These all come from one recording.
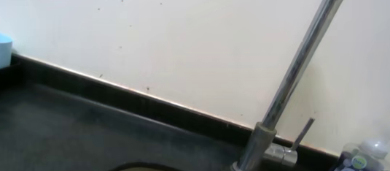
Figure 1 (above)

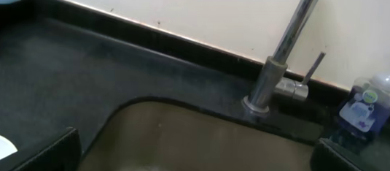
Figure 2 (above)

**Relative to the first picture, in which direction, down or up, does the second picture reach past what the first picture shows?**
down

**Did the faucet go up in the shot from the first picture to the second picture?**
yes

